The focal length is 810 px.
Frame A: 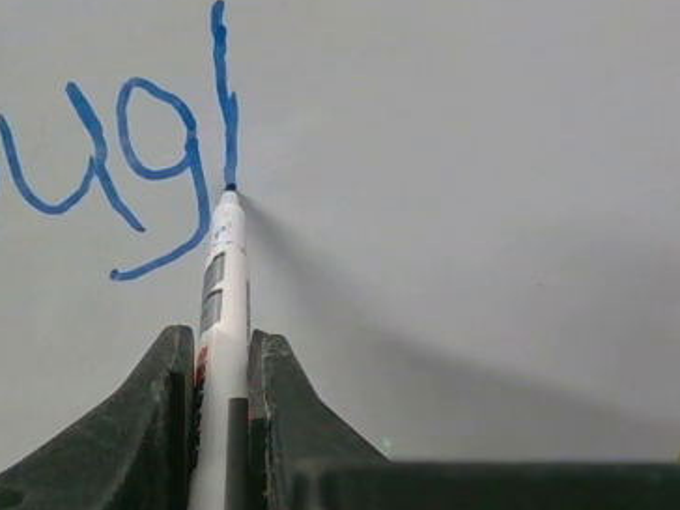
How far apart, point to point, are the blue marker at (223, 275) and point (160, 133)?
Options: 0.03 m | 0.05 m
0.05 m
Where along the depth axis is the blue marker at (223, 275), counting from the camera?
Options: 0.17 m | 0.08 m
0.17 m
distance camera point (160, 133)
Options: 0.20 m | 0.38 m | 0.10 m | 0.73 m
0.20 m
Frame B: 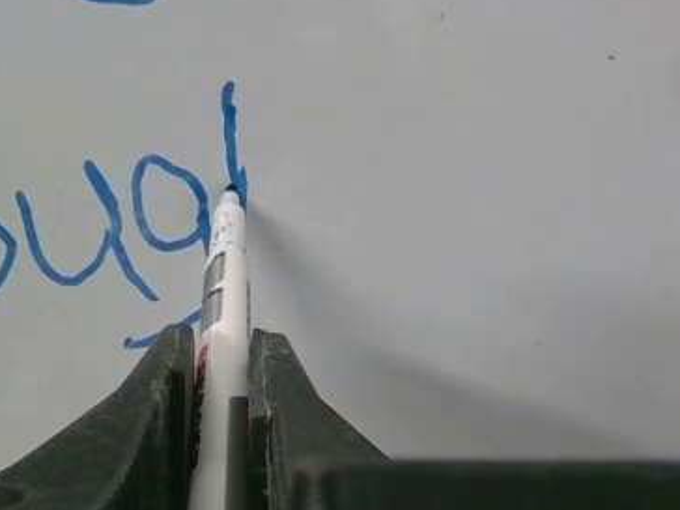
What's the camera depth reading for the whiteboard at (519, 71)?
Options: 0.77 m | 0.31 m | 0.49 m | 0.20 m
0.20 m
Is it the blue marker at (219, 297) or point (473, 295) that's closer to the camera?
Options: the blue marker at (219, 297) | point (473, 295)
the blue marker at (219, 297)
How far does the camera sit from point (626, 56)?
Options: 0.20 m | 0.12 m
0.20 m
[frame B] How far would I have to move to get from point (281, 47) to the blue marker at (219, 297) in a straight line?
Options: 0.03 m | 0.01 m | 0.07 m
0.07 m
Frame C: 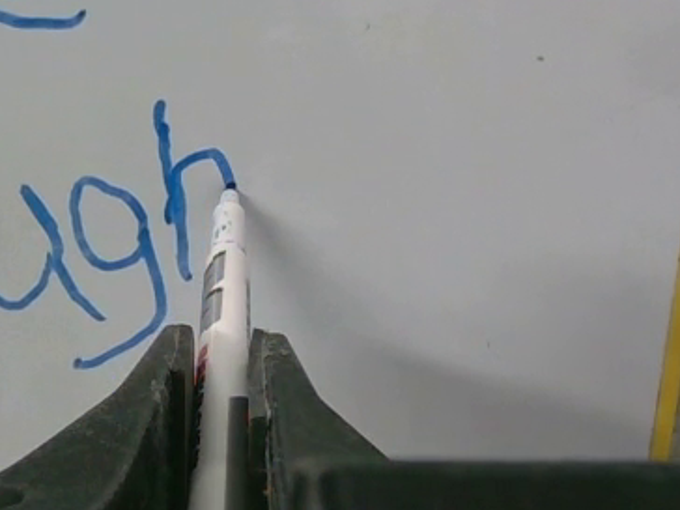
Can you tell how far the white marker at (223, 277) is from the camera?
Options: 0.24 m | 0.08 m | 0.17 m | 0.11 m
0.17 m
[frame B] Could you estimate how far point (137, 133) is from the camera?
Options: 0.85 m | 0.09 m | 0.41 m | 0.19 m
0.19 m
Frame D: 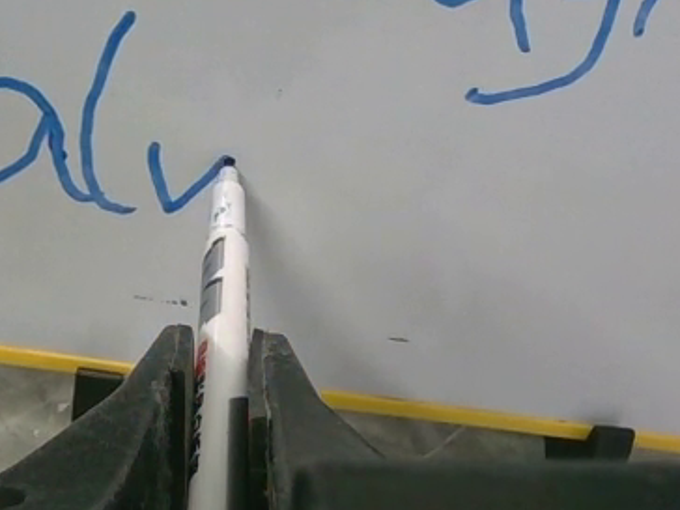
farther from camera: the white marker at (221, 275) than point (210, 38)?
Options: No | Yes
No
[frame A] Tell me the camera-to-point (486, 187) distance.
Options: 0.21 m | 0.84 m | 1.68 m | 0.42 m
0.21 m
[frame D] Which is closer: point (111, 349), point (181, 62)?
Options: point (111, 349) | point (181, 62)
point (181, 62)
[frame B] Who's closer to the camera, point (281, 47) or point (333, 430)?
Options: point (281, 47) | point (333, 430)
point (333, 430)
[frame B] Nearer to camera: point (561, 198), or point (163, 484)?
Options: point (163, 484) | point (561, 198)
point (163, 484)
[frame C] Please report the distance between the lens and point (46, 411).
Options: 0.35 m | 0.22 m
0.22 m
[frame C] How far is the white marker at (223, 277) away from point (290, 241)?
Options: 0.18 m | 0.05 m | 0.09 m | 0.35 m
0.05 m
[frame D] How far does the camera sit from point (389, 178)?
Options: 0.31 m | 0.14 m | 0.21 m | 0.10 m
0.21 m
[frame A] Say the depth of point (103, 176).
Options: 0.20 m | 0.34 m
0.20 m
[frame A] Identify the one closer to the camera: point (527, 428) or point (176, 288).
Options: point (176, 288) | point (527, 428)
point (176, 288)
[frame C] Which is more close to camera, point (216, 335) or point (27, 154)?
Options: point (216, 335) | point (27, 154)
point (216, 335)
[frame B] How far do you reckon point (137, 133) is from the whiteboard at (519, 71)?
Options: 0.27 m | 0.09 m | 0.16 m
0.09 m
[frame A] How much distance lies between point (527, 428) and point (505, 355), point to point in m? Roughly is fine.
0.03 m
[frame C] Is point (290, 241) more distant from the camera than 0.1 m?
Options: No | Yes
Yes
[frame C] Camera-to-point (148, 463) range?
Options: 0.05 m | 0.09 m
0.09 m
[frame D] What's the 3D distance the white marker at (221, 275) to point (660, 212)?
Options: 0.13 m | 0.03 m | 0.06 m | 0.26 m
0.13 m
